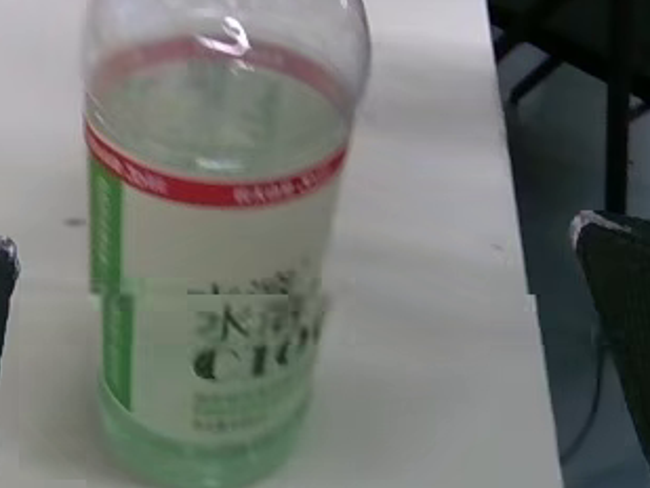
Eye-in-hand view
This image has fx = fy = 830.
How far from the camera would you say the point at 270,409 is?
20.5cm
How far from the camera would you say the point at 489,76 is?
41.9cm
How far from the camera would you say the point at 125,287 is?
18.0cm
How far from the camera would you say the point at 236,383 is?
19.3cm
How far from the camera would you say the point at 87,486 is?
21.4cm
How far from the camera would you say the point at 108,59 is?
15.6cm
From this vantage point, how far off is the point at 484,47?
44.4cm
